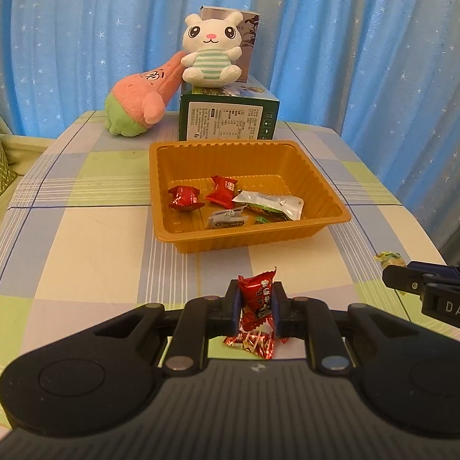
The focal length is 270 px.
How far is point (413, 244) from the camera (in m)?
0.455
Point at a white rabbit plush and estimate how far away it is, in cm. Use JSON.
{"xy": [212, 42], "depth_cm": 43.5}
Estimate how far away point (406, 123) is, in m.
0.778
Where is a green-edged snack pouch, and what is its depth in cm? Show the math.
Position in the image: (287, 208)
Opposite edges: (236, 196), (301, 210)
Size in pixels = √((301 - 236)² + (210 - 196)²) = 66 px
Physical size ≈ 10.6 cm
Distance from the camera = focal length · physical size / size in pixels = 270 · 10.6 / 66 = 43.4 cm
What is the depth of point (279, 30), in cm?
61.3
